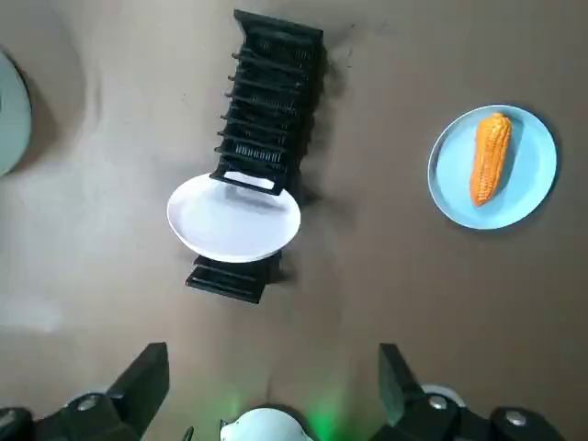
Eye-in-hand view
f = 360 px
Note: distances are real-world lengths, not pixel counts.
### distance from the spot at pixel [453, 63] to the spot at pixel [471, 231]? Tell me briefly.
About 10.2 in, straight-line.

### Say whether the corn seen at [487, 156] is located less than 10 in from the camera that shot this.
No

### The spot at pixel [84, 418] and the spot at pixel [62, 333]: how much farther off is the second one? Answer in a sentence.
That's about 23.3 in.

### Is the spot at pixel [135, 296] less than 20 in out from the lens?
No

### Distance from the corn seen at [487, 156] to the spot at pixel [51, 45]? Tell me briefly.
Best guess: 27.0 in.

